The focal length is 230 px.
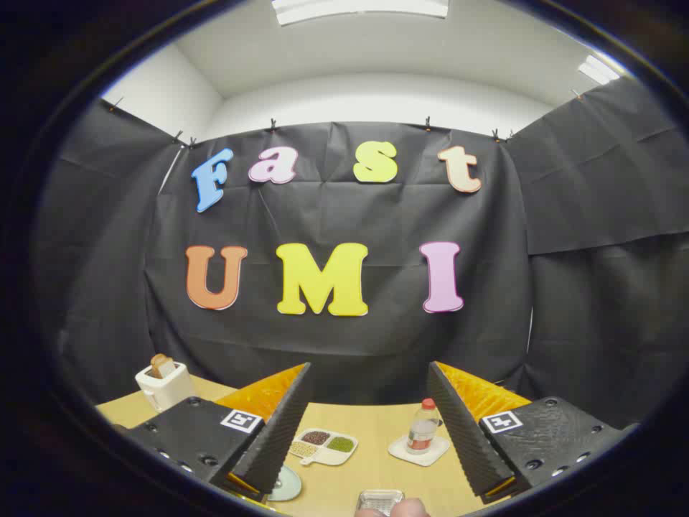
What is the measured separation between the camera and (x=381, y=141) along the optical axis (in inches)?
36.33

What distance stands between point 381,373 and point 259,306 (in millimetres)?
540

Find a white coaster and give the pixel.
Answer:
(418,451)

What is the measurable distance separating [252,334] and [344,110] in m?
1.281

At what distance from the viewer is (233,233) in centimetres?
88.1

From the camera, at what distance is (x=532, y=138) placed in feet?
2.145

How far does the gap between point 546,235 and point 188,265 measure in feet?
5.066

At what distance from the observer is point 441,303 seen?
793 mm

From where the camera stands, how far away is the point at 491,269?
792 millimetres

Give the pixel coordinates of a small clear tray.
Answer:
(380, 500)

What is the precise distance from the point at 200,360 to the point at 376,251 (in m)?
0.954

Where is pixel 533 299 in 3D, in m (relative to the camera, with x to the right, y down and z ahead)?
(0.789, 0.197, 0.719)

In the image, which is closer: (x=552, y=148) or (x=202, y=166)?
(x=552, y=148)

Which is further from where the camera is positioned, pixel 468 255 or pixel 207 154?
pixel 207 154

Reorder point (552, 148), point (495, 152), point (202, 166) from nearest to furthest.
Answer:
1. point (552, 148)
2. point (495, 152)
3. point (202, 166)

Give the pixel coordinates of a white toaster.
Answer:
[163, 384]

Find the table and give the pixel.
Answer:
(373, 459)

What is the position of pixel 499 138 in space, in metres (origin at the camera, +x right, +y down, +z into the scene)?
(0.795, -0.768, 0.868)

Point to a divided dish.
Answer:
(325, 444)

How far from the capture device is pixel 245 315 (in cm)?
81.6

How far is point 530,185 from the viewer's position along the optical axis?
0.745 meters

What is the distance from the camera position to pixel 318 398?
2.444ft

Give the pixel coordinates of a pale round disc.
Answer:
(286, 485)
